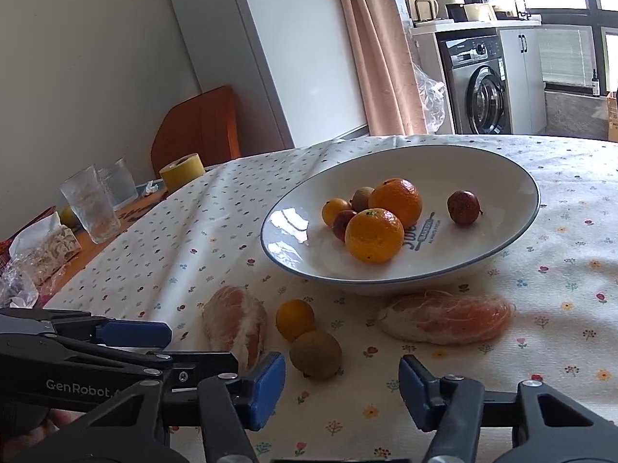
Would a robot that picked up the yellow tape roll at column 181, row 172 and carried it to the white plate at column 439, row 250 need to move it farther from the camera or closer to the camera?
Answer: closer
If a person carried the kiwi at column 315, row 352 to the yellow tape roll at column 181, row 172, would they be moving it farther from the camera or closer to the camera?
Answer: farther
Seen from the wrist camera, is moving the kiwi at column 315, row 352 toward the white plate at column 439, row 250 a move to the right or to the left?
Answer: right
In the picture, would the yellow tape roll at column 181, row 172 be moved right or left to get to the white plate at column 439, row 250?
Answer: right
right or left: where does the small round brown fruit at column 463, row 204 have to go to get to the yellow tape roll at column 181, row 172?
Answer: left
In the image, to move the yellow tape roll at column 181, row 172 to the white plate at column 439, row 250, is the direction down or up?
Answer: down
